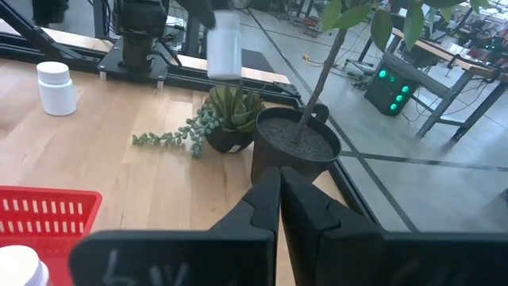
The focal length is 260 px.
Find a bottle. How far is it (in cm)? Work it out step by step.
Pixel: (55, 82)
Edge pixels: (52, 61), (60, 115)
Span in the image = sqrt((60 - 52)^2 + (115 - 61)^2) = 55 px
Real span: about 7.9 cm
Distance from the camera = focal length * real span / span in the image = 260 * 7.9 / 55 = 37.3 cm
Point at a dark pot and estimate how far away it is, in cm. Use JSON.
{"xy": [228, 142], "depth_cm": 39.7}
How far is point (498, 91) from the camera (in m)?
2.926
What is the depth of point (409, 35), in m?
0.188
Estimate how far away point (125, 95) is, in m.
0.482
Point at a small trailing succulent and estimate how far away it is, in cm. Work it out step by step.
Pixel: (230, 110)
Edge pixels: (158, 145), (260, 96)
Span in the image = sqrt((260 - 158)^2 + (145 - 96)^2) = 113 px
Real span: about 17.7 cm
Distance from the camera = focal length * real span / span in the image = 260 * 17.7 / 113 = 40.7 cm
